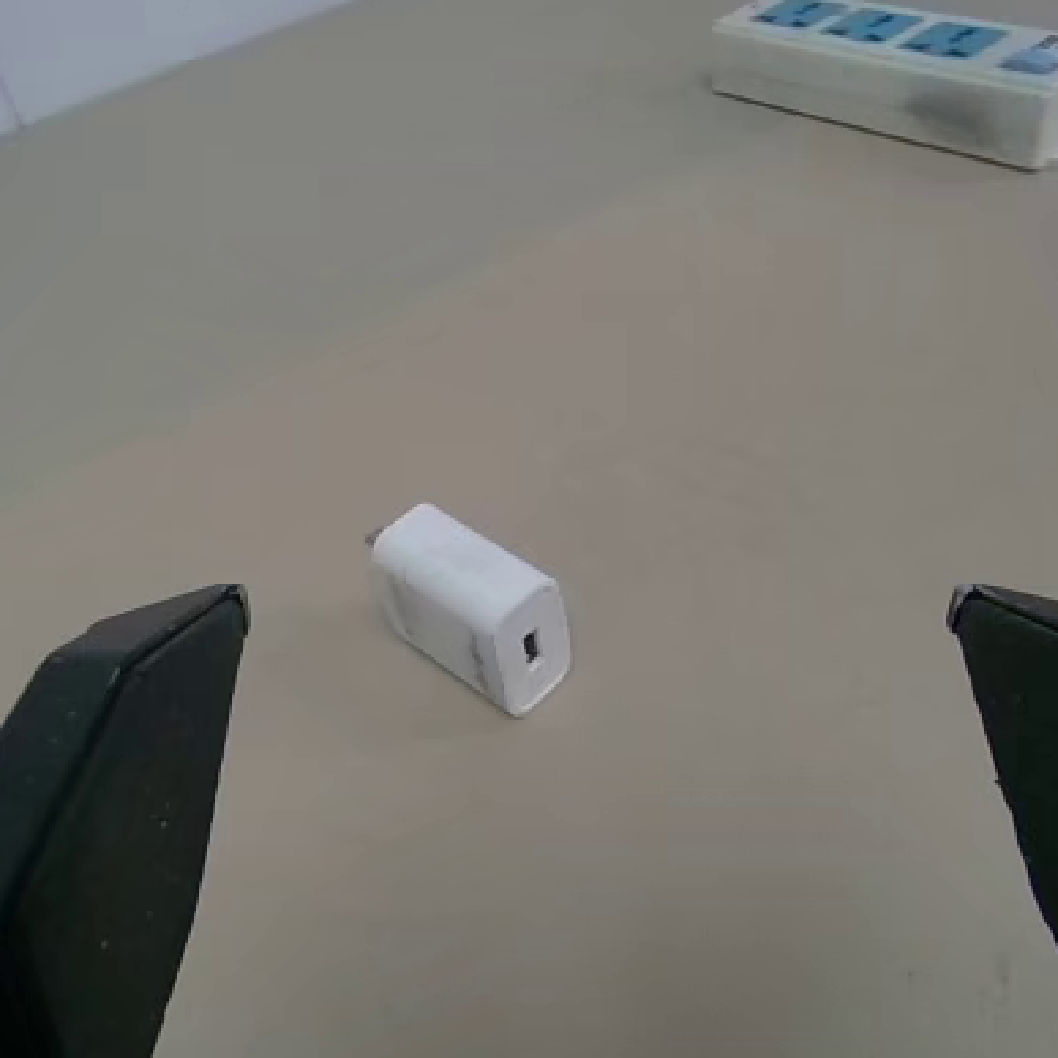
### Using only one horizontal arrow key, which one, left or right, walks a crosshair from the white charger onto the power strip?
right

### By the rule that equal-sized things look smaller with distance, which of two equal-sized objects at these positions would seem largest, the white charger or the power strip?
the white charger

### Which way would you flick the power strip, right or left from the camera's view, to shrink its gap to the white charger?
left

